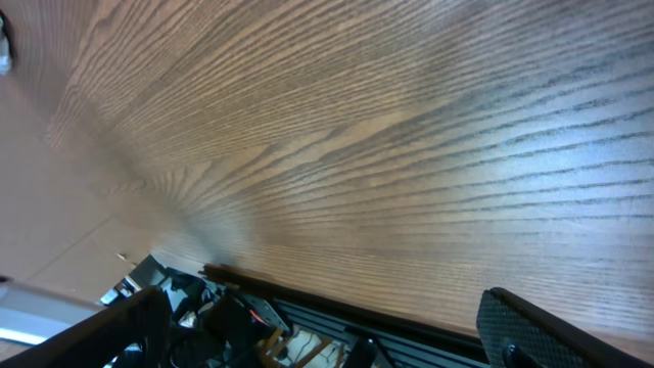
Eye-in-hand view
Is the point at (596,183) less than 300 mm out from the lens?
yes
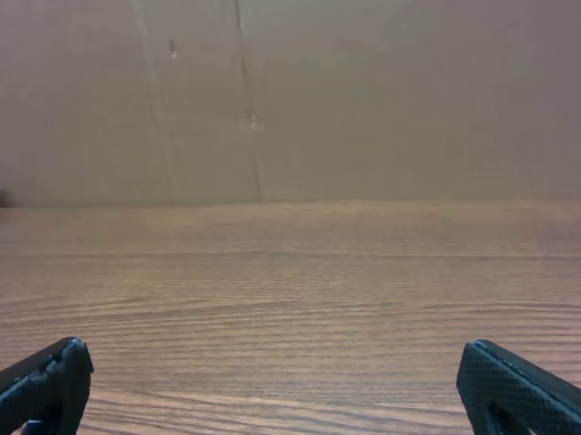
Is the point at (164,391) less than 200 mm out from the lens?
no
